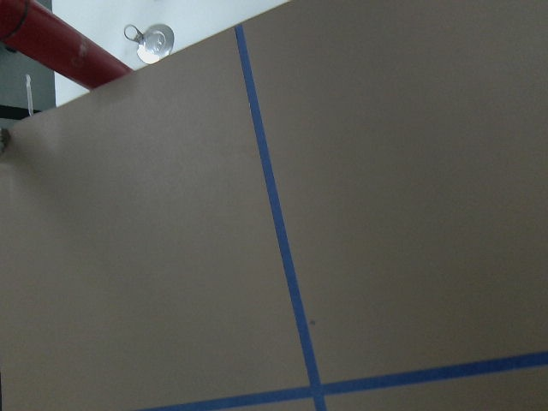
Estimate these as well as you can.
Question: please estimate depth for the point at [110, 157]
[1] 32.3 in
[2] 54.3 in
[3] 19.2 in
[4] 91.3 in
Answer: 3

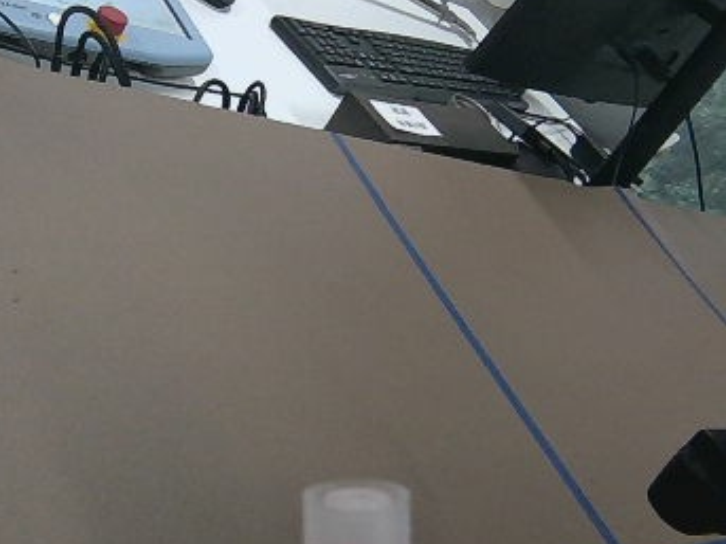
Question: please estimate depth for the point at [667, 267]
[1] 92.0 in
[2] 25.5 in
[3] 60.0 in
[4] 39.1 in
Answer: 4

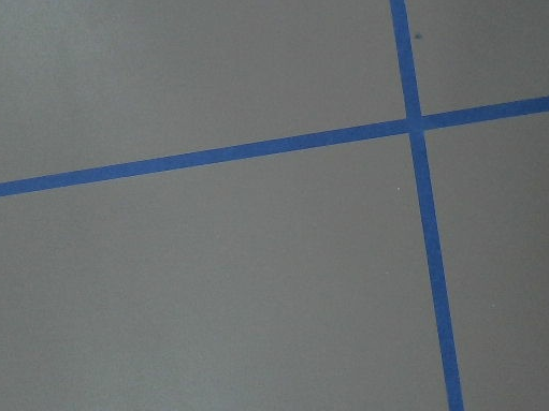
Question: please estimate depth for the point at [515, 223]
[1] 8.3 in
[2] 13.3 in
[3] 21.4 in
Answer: 2

